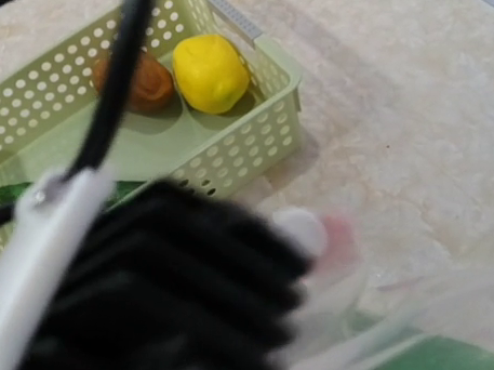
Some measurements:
Q1. The lemon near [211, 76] is where the basket near [24, 129] has to end up. Which way does it move, left or right? Format: JSON
A1. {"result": "right"}

Q2. Is the lemon too wide to grasp if the fingers open to 0.03 m? Format: JSON
A2. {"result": true}

